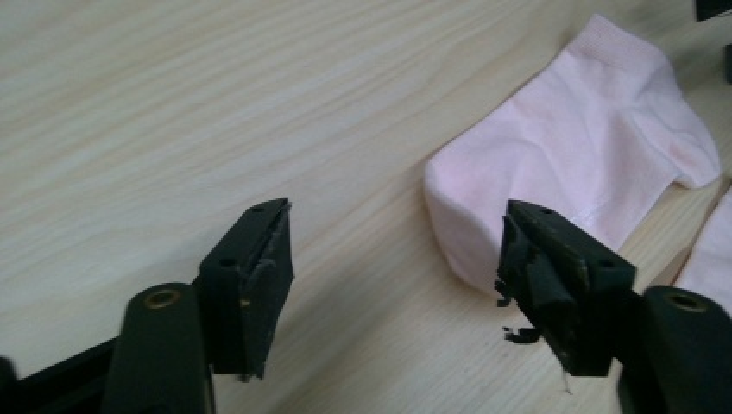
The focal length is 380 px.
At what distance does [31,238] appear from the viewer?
0.380ft

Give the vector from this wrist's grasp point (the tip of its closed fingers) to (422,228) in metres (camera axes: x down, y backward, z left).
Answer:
(0.002, -0.032, -0.012)

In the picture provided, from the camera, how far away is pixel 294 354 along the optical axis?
0.392 feet

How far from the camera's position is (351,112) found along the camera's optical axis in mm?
158

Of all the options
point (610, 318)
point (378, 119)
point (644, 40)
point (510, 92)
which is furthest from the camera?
point (644, 40)

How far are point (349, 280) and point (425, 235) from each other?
35 millimetres

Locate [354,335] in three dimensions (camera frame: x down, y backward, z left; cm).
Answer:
(4.3, -12.5, 0.3)

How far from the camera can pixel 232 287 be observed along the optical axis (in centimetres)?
6.7

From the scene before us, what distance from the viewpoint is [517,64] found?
0.624 feet

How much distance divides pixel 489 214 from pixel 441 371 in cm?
5.6

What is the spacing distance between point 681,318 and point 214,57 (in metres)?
0.167

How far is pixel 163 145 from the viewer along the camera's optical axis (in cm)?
13.6

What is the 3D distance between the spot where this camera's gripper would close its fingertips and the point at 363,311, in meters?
0.035

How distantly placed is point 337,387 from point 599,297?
83 mm

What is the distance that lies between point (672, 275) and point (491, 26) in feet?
0.479

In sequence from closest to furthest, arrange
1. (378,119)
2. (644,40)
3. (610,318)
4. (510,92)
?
1. (610,318)
2. (378,119)
3. (510,92)
4. (644,40)

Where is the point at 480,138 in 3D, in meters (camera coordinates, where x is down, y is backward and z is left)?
(-0.029, -0.162, -0.051)

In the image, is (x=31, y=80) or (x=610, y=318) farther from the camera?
(x=31, y=80)

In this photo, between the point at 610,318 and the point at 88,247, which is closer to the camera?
the point at 610,318

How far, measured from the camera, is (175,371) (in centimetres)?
5.3

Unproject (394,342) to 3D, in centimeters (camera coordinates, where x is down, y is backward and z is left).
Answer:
(4.6, -12.7, -1.0)

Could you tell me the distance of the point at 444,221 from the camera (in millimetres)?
138

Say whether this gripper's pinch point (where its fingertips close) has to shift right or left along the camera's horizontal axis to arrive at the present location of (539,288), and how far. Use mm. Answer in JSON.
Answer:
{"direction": "right", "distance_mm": 25}

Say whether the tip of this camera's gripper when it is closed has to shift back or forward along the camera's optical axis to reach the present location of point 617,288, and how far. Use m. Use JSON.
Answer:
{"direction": "back", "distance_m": 0.045}

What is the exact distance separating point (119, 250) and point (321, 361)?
0.074m

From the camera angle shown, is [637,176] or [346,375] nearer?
[346,375]

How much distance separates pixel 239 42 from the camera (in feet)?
0.522
